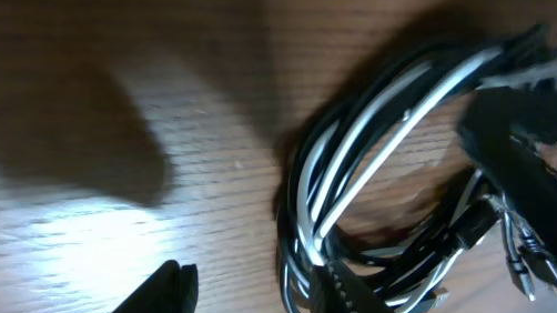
<question>Find the depth of the surface at x=398, y=62.</question>
<answer>0.11 m.</answer>
<question>Find the depth of the surface at x=296, y=197.</question>
<answer>0.12 m.</answer>
<question>Find the depth of the surface at x=13, y=67.</question>
<answer>0.07 m.</answer>
<question>Find the depth of the surface at x=57, y=295.</question>
<answer>0.10 m.</answer>
<question>Find the depth of the surface at x=122, y=278.</question>
<answer>0.11 m.</answer>
<question>Find the depth of the surface at x=351, y=91.</question>
<answer>0.12 m.</answer>
